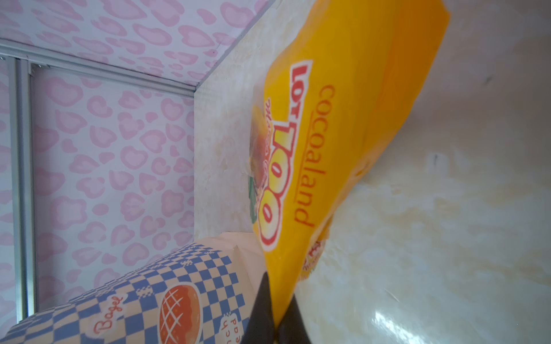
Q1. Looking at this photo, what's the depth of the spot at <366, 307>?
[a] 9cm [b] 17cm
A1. b

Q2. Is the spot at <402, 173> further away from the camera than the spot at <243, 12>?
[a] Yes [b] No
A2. b

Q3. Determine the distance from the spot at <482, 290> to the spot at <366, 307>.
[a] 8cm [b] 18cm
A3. a

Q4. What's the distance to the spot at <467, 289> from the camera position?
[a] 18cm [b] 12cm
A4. b

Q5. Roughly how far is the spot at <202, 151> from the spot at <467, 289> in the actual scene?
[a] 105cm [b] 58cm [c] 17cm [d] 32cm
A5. b

